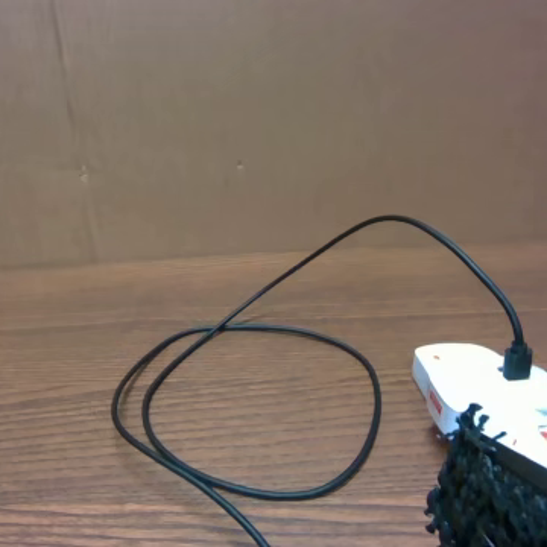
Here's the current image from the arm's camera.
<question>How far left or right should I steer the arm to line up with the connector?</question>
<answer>183 mm to the right</answer>
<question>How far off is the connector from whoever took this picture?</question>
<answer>~290 mm</answer>
